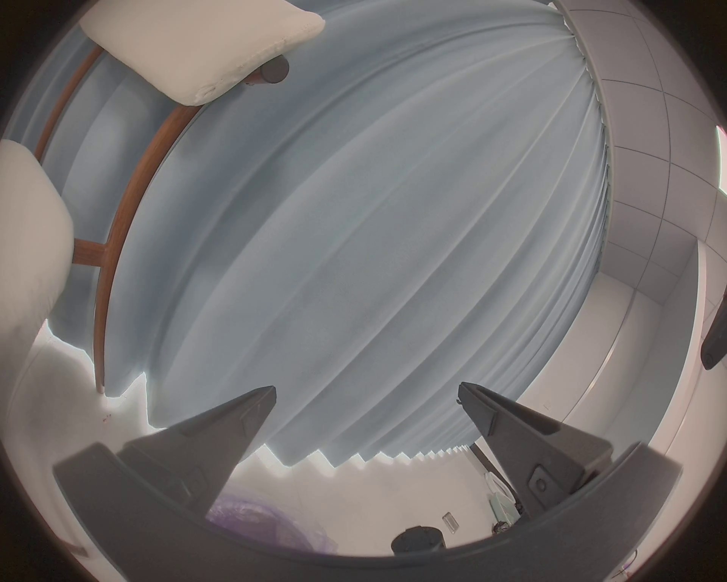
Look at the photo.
Tell me how much more distant pixel (475, 456) is than pixel (277, 155). A rough figure will do. Say it as you would aloud.
one thousand three hundred seventy-three millimetres
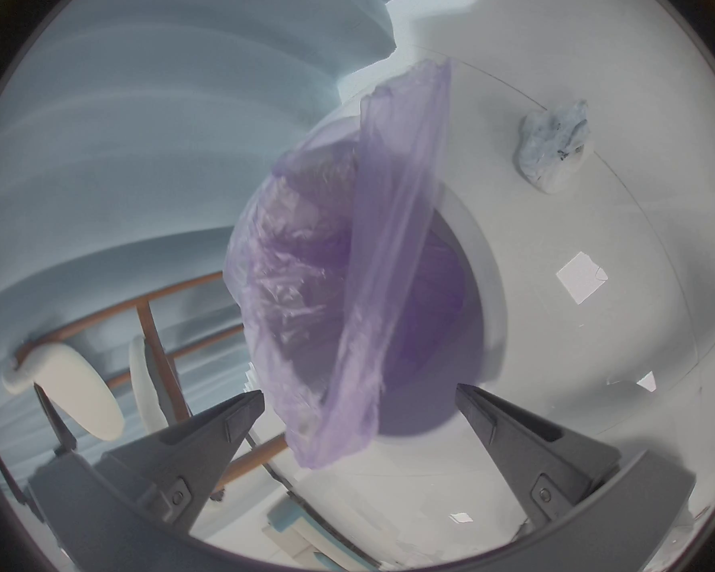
Tell me how much more distant pixel (238, 204) is than pixel (483, 415). A rough figure will do. Say it as you would aloud.
two hundred ninety millimetres
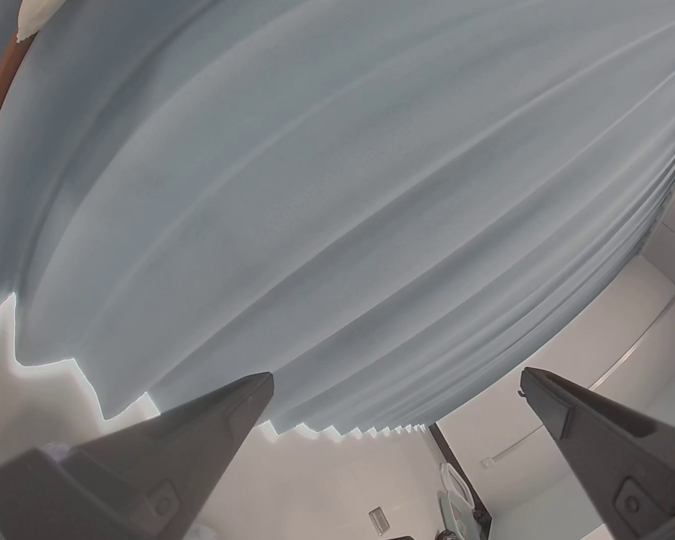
Tell me how much more distant pixel (529, 358) is than pixel (472, 371). A rough figure will do. Say it as you would aloud.
six hundred thirty millimetres
